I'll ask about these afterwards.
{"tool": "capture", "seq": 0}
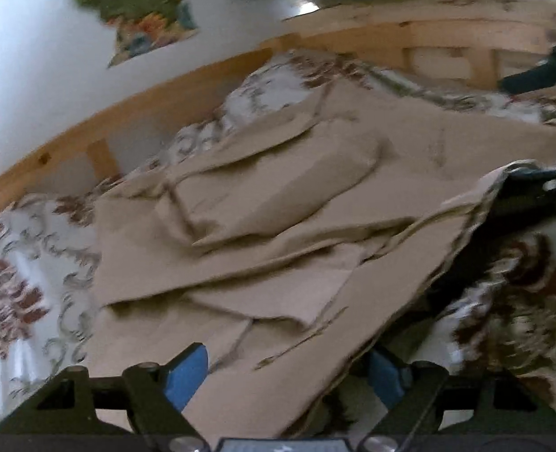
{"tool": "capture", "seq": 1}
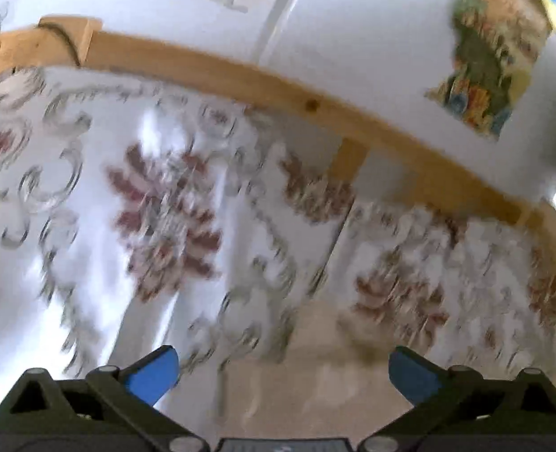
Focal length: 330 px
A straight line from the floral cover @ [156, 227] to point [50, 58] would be 36.0 centimeters long.
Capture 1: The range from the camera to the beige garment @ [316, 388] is 25.6 centimeters.
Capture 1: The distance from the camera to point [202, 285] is 32.0 centimeters.
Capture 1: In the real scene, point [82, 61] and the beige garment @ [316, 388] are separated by 55.5 centimeters, point to point.
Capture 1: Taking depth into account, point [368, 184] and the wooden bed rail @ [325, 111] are 16.9 centimeters apart.
